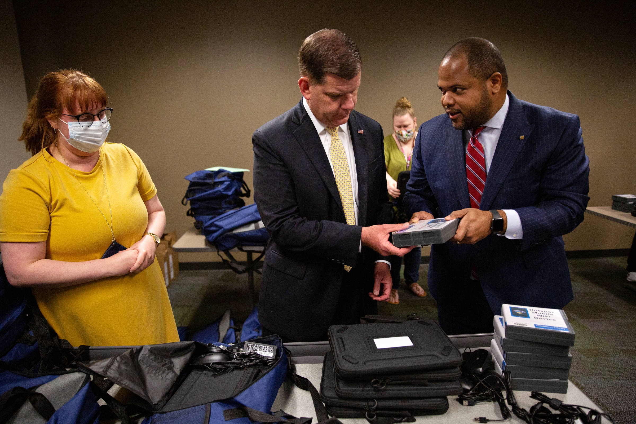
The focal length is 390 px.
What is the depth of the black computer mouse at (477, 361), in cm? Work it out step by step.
Edges: (462, 363), (492, 363)
Actual span ~ 9.3 cm
Span in the image = 492 - 462 = 30 px
Depth = focal length * actual span / span in the image = 390 * 9.3 / 30 = 120.9 cm
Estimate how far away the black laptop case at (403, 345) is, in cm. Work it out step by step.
Edges: (333, 357), (457, 348)
Actual span ~ 32.6 cm
Span in the image = sqrt((457 - 333)**2 + (357 - 348)**2) = 124 px
Depth = focal length * actual span / span in the image = 390 * 32.6 / 124 = 102.5 cm
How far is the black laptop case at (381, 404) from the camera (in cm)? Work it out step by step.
Edges: (321, 381), (447, 410)
Actual span ~ 33.0 cm
Span in the image = sqrt((447 - 321)**2 + (410 - 381)**2) = 129 px
Depth = focal length * actual span / span in the image = 390 * 33.0 / 129 = 99.8 cm
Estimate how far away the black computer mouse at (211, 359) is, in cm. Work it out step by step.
Edges: (191, 363), (229, 357)
Actual span ~ 11.2 cm
Span in the image = sqrt((229 - 191)**2 + (363 - 357)**2) = 38 px
Depth = focal length * actual span / span in the image = 390 * 11.2 / 38 = 114.9 cm
